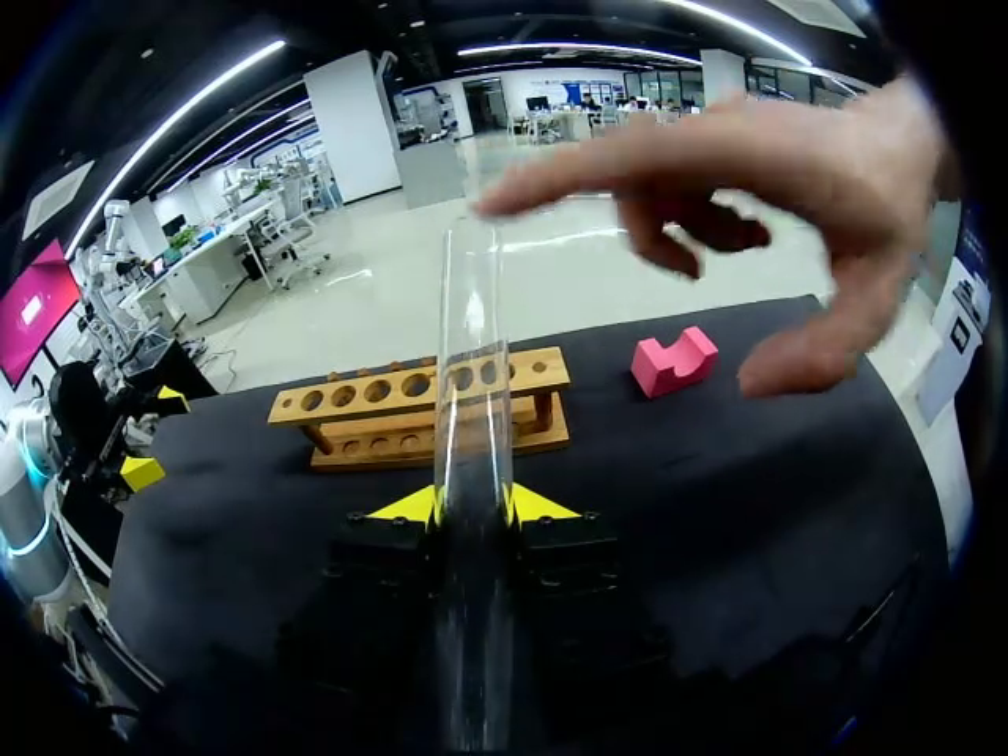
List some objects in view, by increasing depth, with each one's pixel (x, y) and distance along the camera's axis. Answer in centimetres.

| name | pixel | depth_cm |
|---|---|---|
| wooden test tube rack | [333, 415] | 22.5 |
| pink foam block | [660, 370] | 26.3 |
| office chair | [289, 235] | 251.0 |
| office chair | [314, 188] | 402.0 |
| white desk | [572, 126] | 482.7 |
| office chair | [545, 126] | 484.0 |
| office chair | [518, 125] | 495.4 |

